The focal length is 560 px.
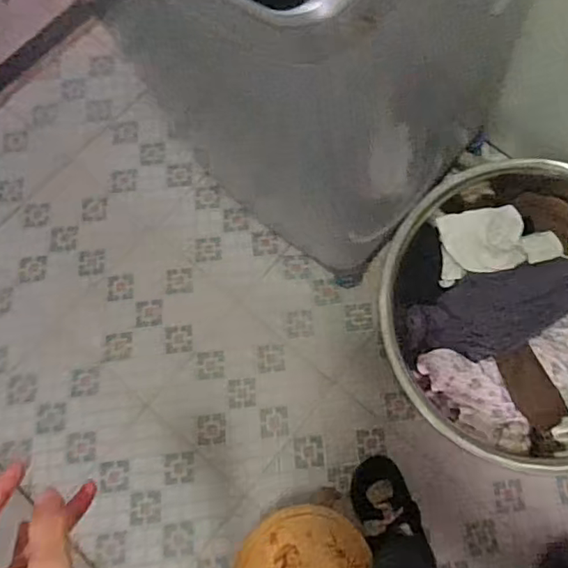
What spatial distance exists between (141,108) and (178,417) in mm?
778

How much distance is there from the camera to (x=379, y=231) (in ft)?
4.301

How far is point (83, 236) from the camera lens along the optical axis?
145.1 cm

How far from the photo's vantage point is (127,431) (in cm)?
131.6

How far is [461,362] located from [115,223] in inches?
35.16

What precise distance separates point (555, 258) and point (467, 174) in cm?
28.1

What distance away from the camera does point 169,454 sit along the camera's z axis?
1.290 meters

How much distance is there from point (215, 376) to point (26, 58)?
38.59 inches

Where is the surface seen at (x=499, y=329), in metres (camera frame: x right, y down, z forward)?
(0.475, 0.099, 1.182)

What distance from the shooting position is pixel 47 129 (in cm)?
152.4

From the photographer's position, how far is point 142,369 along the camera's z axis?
1.345 meters

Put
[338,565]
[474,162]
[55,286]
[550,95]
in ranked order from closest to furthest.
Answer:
[338,565], [550,95], [474,162], [55,286]

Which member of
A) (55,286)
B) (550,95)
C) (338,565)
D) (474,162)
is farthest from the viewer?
(55,286)

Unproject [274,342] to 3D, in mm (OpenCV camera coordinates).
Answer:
(-13, 129, 1332)

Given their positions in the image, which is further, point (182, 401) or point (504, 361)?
point (182, 401)

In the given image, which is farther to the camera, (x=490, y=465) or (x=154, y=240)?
(x=154, y=240)

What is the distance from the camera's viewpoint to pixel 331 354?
1293mm

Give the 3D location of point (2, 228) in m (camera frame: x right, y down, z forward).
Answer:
(-0.652, -0.142, 1.468)

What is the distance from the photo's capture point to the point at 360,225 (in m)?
1.323

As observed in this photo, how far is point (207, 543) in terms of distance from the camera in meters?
1.258

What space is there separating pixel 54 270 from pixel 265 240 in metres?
0.497

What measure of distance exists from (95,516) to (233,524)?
26.9 cm

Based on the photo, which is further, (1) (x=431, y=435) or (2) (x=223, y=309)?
(2) (x=223, y=309)
